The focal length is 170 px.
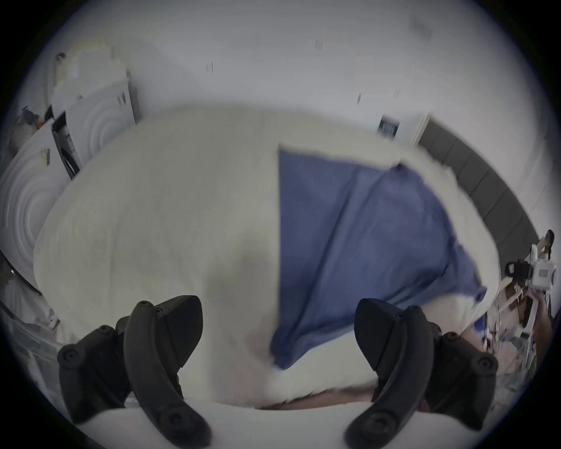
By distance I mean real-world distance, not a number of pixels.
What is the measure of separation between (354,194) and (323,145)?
0.255m

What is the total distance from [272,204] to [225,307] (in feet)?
0.653

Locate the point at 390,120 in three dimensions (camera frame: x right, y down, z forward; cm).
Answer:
(81.4, -78.1, 89.7)

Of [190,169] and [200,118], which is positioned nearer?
[190,169]

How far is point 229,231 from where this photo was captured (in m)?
0.266

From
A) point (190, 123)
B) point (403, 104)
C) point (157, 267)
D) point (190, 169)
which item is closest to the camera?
point (157, 267)

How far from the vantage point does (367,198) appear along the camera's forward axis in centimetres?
37.5

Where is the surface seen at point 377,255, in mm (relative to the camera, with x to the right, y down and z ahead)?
(185, 58, 279)

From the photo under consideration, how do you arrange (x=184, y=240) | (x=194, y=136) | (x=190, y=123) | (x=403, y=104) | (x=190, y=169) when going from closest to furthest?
(x=184, y=240) → (x=190, y=169) → (x=194, y=136) → (x=190, y=123) → (x=403, y=104)

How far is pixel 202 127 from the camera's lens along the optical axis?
0.524 m

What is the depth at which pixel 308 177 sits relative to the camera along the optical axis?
1.258 ft

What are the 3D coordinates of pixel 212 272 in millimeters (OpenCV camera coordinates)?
(-98, 69, 219)

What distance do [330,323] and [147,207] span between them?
39.2 cm

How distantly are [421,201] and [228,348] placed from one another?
0.650 metres

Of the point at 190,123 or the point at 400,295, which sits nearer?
the point at 400,295

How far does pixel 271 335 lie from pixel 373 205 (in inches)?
13.87

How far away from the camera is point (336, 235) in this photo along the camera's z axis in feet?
0.957

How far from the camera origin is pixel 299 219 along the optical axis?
0.301 meters

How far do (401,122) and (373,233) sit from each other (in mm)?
1237

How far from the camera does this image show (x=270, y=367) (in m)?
0.155

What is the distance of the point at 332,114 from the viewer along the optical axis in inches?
36.12

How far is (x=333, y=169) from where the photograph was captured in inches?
16.84

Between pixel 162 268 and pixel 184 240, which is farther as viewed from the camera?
pixel 184 240
